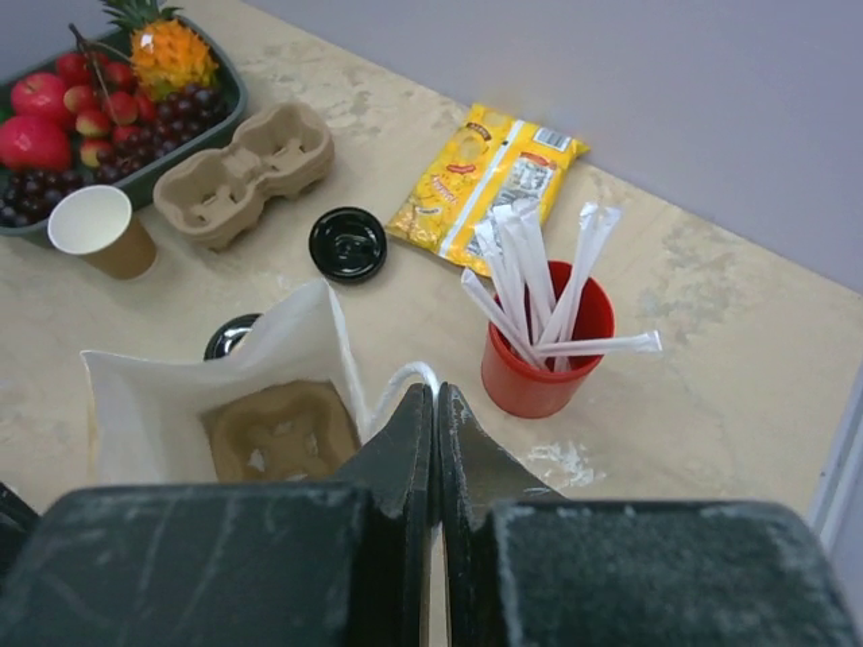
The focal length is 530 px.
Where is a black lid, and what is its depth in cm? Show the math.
Location: (345, 239)
Edge pixels: (309, 244), (386, 244)
Apparent size = 386 - 309 = 77 px
Physical size ≈ 8.8 cm
Depth = focal length × physical size / apparent size = 530 × 8.8 / 77 = 60.6 cm
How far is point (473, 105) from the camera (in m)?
0.713
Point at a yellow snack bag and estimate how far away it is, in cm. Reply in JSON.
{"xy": [499, 161], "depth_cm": 66.1}
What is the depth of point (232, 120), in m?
0.655
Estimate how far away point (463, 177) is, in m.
0.656
